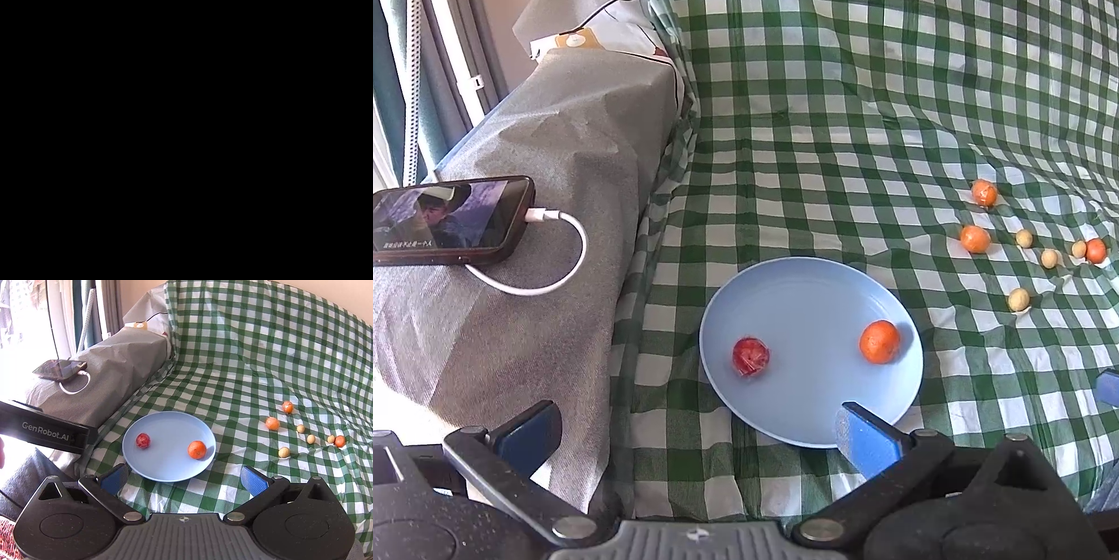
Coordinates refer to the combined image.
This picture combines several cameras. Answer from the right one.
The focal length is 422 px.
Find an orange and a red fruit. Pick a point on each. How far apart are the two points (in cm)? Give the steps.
Orange: at (879, 342), depth ≈ 33.7 cm
Red fruit: at (750, 356), depth ≈ 33.6 cm
Difference in the image plane ≈ 11.3 cm
Depth difference = 33.7 - 33.6 = 0.1 cm
Distance = √(difference in the image plane² + depth difference²) = √(11.3² + 0.1²) = 11.3 cm
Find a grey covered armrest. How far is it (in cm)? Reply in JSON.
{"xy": [555, 141], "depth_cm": 33.4}
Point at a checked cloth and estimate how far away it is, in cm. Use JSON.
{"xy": [826, 124], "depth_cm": 59.7}
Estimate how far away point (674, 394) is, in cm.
33.6
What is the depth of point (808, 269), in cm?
41.1
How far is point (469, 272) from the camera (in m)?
0.236
